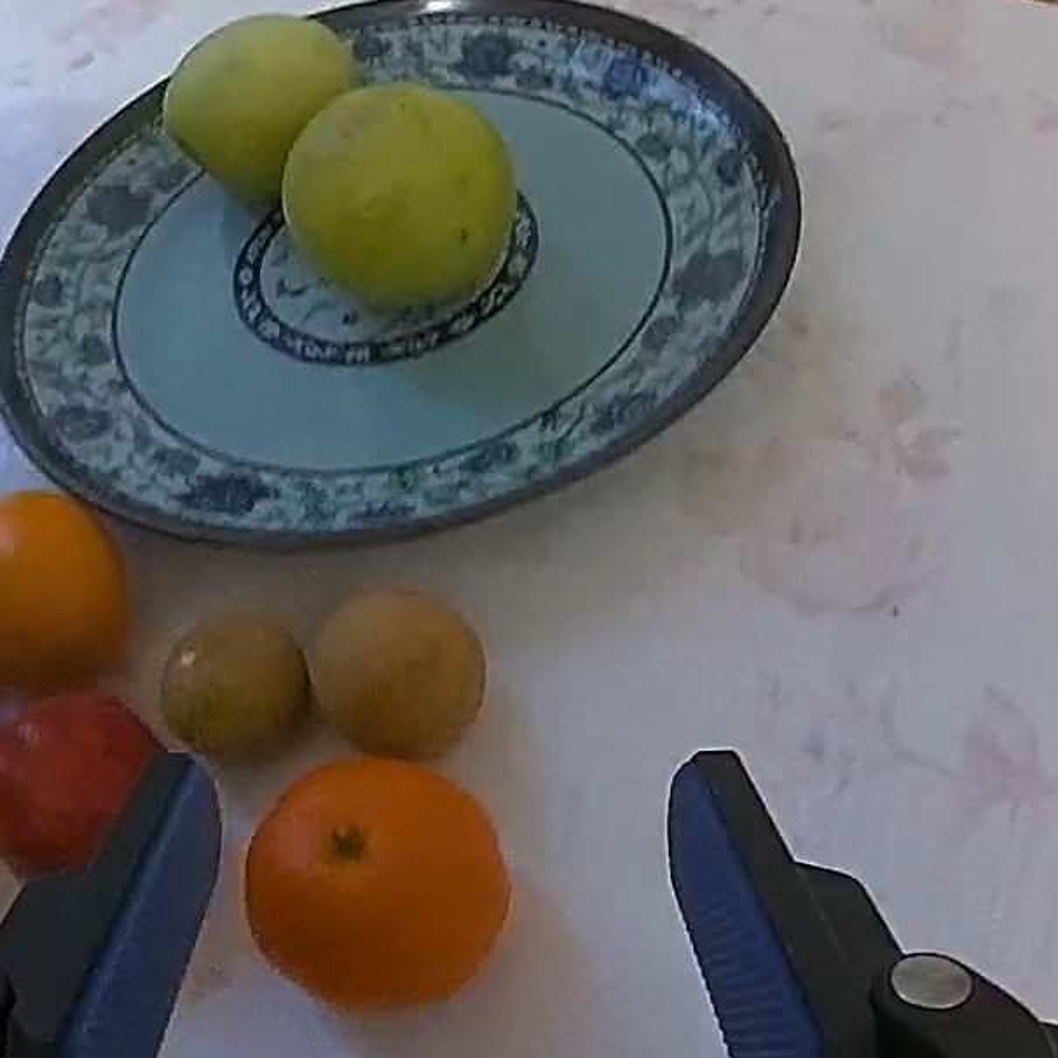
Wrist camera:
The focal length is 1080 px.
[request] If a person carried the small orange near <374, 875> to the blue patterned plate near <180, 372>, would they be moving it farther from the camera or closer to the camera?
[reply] farther
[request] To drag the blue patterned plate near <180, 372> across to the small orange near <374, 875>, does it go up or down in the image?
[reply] down
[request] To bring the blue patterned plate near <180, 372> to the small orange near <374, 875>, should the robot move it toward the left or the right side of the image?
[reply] right
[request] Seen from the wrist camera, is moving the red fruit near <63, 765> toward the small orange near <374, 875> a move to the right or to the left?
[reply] right
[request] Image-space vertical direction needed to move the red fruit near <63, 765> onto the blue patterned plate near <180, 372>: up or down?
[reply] up
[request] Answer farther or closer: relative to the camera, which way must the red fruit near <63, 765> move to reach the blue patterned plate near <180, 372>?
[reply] farther
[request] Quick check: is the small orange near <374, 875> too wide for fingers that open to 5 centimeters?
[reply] No.
